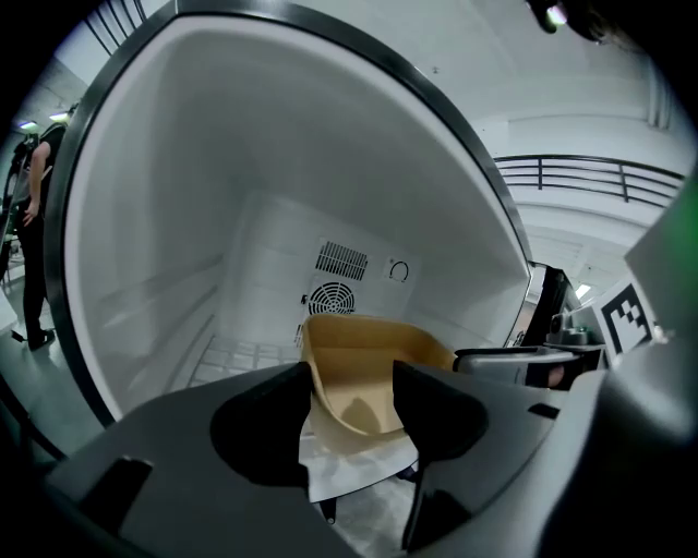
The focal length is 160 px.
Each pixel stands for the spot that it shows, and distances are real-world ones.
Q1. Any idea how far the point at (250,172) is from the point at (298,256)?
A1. Approximately 5.2 in

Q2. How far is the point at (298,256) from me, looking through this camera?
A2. Approximately 9.6 in

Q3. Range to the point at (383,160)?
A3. Approximately 3.2 in

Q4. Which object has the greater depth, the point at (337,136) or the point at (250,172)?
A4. The point at (250,172)

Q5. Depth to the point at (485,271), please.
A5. Approximately 8.5 in

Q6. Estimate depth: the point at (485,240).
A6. Approximately 5.0 in

